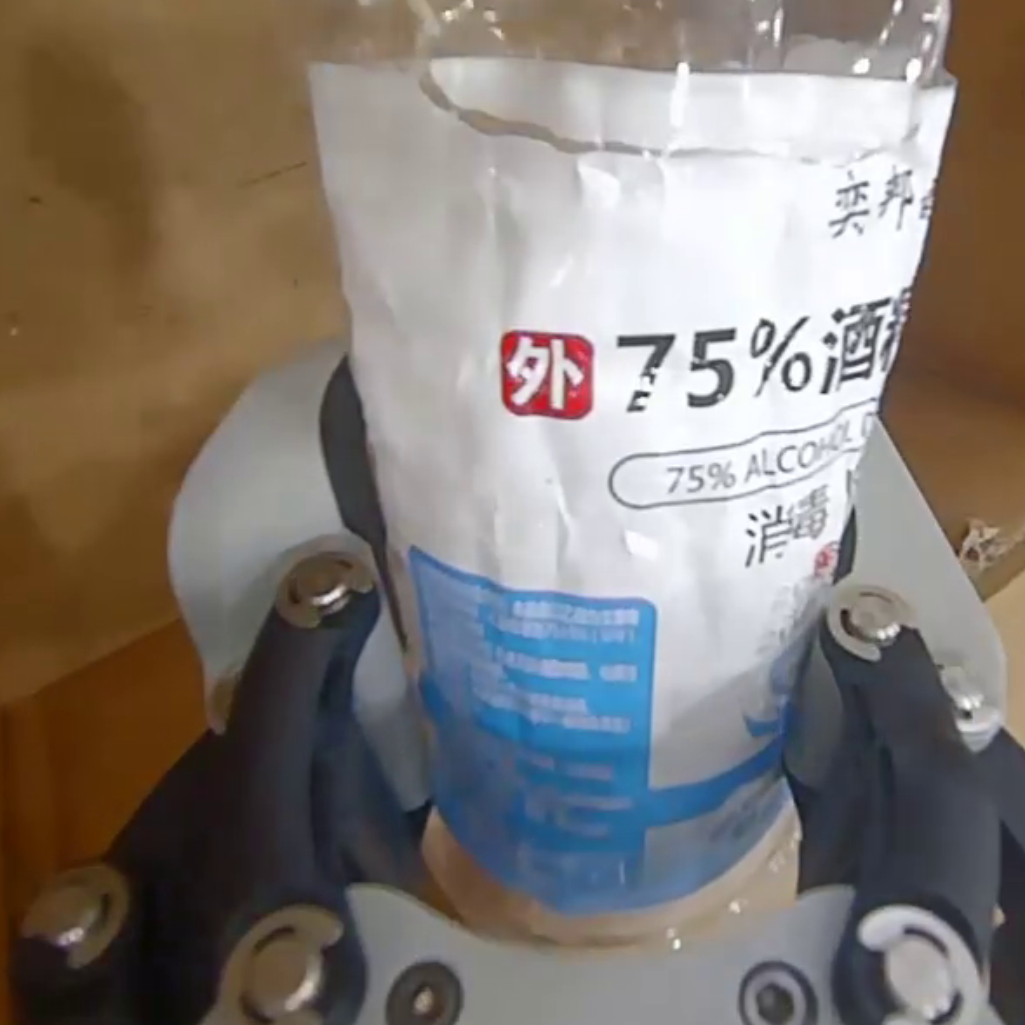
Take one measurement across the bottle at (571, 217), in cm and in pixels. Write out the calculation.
Physical span ≈ 5.5 cm
Endpoints: (331, 217), (930, 217)
Span in the image = 930 - 331 = 599 px
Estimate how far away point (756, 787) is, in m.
0.10
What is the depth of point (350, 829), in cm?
7.6
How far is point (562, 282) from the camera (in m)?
0.07
